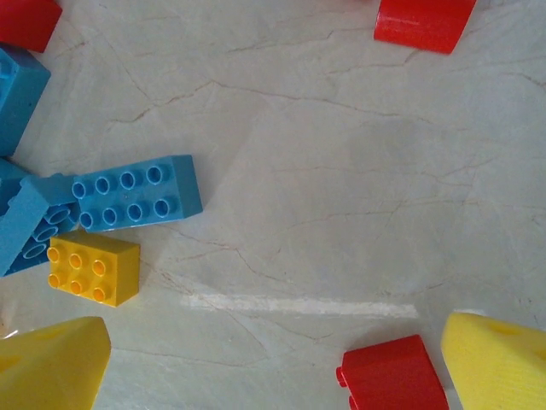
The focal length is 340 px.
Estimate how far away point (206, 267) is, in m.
0.185
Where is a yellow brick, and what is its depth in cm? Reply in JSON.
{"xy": [95, 268], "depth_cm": 18.2}
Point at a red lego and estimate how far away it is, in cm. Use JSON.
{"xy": [391, 375], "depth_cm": 15.0}
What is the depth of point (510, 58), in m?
0.129
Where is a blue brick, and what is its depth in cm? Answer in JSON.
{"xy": [156, 191], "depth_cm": 16.4}
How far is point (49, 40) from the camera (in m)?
0.192
